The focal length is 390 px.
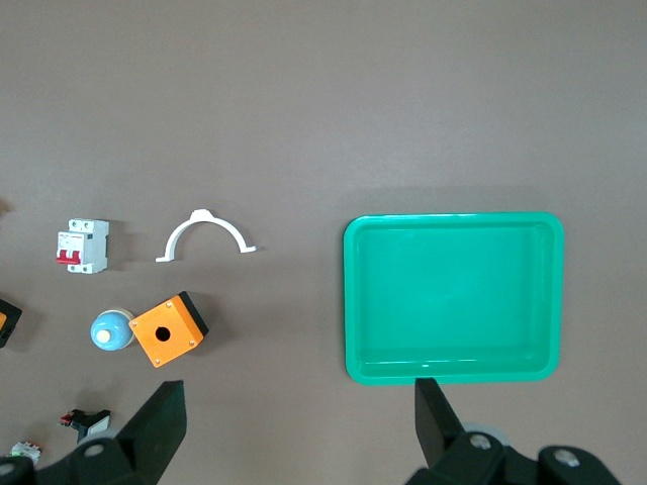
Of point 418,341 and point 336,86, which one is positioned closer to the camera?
point 336,86

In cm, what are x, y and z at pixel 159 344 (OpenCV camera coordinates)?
(-23.8, 14.3, 55.6)

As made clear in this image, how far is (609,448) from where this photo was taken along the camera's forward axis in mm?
642

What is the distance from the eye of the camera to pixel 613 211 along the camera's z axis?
604 millimetres

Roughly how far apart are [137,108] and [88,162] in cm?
11.2

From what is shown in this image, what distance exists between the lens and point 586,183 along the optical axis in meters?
0.60

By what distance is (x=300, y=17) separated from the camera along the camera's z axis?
572mm

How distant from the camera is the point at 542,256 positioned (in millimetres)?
602

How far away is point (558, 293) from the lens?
58.1cm

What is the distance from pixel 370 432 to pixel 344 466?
73 millimetres

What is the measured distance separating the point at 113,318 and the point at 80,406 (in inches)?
7.05

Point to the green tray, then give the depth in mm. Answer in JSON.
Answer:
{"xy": [452, 299], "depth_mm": 616}

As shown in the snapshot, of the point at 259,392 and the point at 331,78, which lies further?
the point at 259,392

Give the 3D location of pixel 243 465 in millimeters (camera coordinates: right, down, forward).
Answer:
(-137, 366, 642)

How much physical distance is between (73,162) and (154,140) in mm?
129

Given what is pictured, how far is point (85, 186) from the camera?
0.60 meters

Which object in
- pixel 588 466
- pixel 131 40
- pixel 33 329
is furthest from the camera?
pixel 33 329

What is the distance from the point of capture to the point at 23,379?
0.62 metres
